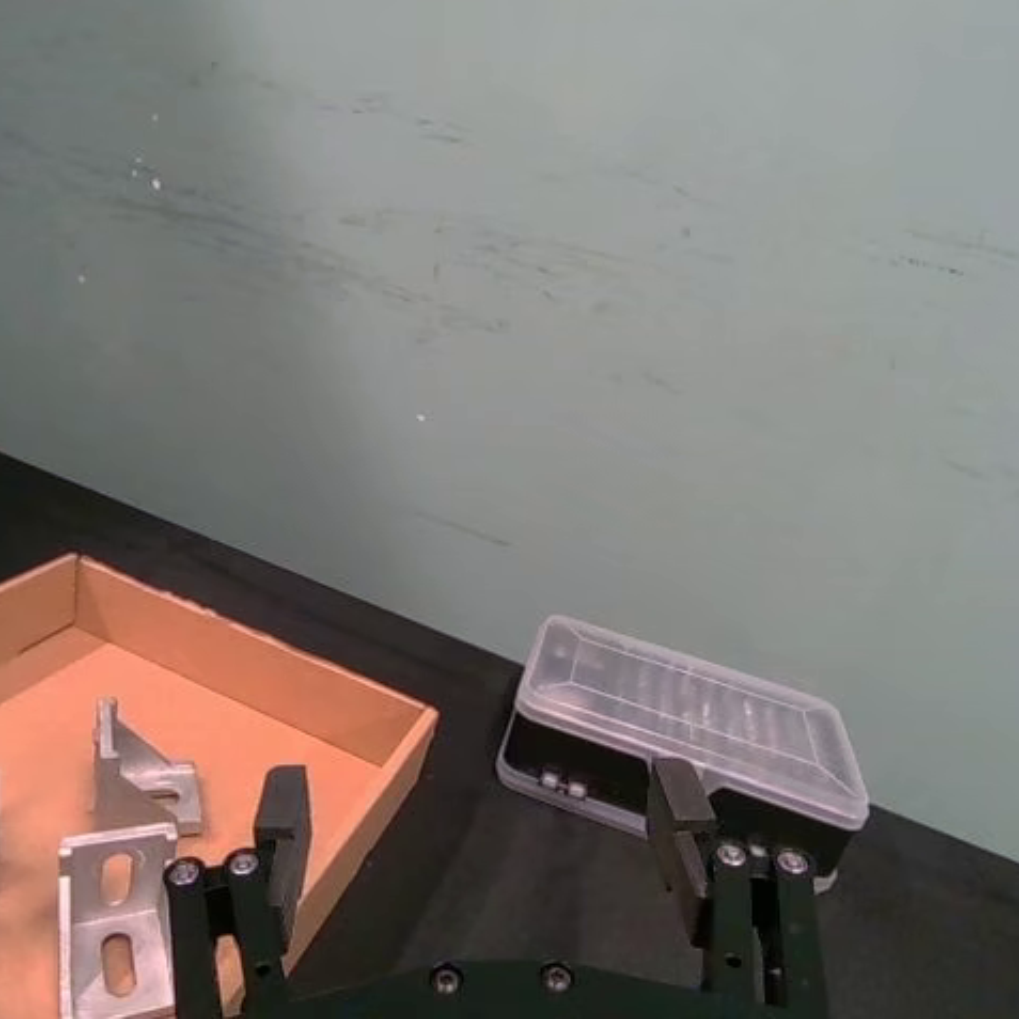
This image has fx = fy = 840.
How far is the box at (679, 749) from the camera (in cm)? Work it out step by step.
Actual size ≈ 15.6 cm
Endpoints: (515, 698), (868, 809)
Apparent size = sqrt((868 - 515)^2 + (809 - 698)^2) = 370 px
Distance = focal length * actual size / apparent size = 840 * 15.6 / 370 = 35.4 cm
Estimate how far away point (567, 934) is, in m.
0.32
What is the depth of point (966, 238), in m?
0.57
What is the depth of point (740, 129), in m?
0.60
